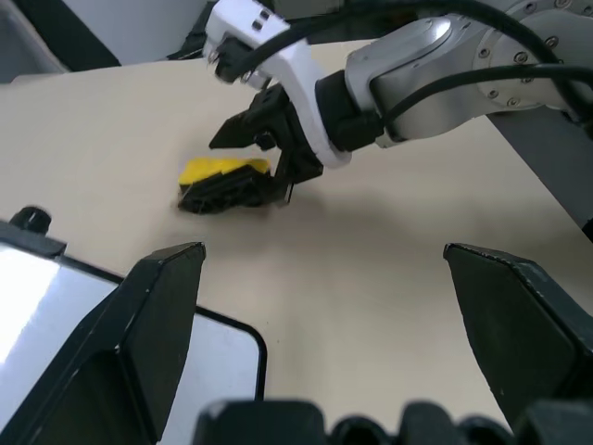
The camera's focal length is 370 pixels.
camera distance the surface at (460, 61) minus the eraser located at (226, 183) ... -2.9 inches
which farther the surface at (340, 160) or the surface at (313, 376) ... the surface at (340, 160)
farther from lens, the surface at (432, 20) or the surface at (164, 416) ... the surface at (432, 20)
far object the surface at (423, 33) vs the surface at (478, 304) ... the surface at (423, 33)
